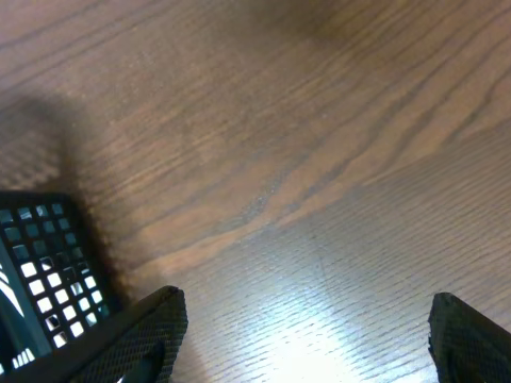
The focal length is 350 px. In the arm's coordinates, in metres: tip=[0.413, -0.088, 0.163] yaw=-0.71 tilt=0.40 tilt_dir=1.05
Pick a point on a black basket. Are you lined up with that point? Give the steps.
Black basket: pixel (43, 297)
Where the gripper would land: (323, 226)
Gap right in the picture ≈ -0.172 m
Gap up in the picture ≈ -0.039 m
Picture right, in the arm's axes = (cos(yaw), sin(yaw)) = (cos(-0.71), sin(-0.71)) = (0.758, -0.652)
Picture up, in the arm's axes = (-sin(yaw), cos(yaw)) = (0.652, 0.758)
Move = gap right × picture right + gap up × picture up = -0.172 × (0.758, -0.652) + (-0.039) × (0.652, 0.758) = (-0.156, 0.083) m
Target = tip + move = (0.413, -0.088) + (-0.156, 0.083) = (0.257, -0.005) m
Length of the move = √((-0.156)² + 0.083²) = 0.177 m
Lined up (within 0.02 m)? 0.177 ≥ 0.02, so no
